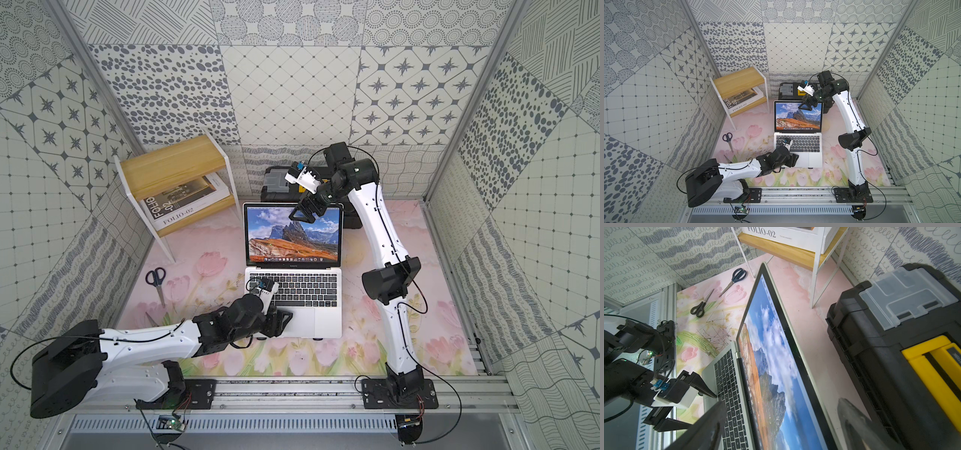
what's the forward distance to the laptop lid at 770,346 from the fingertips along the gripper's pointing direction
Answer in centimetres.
~7.8 cm.
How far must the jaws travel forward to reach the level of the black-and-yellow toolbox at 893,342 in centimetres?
~11.3 cm.
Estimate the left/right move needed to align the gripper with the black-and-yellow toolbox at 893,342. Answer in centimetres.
Right: 17.9 cm.
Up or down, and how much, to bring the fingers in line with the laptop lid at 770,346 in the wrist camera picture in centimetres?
Up: 0.3 cm.
